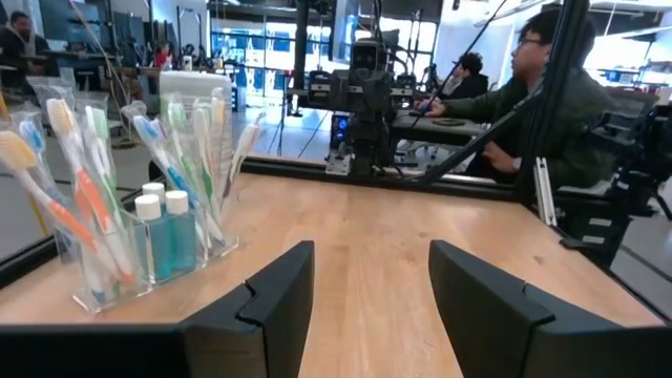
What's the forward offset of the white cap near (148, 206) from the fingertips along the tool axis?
Roughly 21.9 centimeters.
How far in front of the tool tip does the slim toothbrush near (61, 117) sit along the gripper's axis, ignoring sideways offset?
20.9 centimeters.
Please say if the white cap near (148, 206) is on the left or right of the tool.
Easy: left.
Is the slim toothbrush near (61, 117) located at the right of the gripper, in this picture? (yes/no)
No.
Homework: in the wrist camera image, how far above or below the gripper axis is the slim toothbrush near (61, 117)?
The slim toothbrush near (61, 117) is 1.6 centimeters up.
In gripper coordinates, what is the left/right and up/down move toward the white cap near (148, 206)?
Go 20.3 centimeters left and 7.4 centimeters down.
